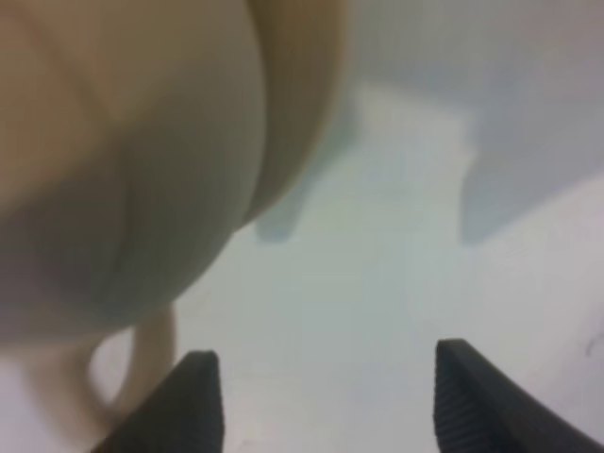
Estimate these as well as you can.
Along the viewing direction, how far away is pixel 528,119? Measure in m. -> Around 0.125 meters.
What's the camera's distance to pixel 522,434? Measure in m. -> Around 0.082 meters.
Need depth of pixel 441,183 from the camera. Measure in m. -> Around 0.135 meters.
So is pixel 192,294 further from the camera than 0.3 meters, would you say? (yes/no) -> No.
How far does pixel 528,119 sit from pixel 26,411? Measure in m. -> Around 0.181 meters.
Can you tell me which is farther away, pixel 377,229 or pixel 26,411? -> Pixel 26,411.
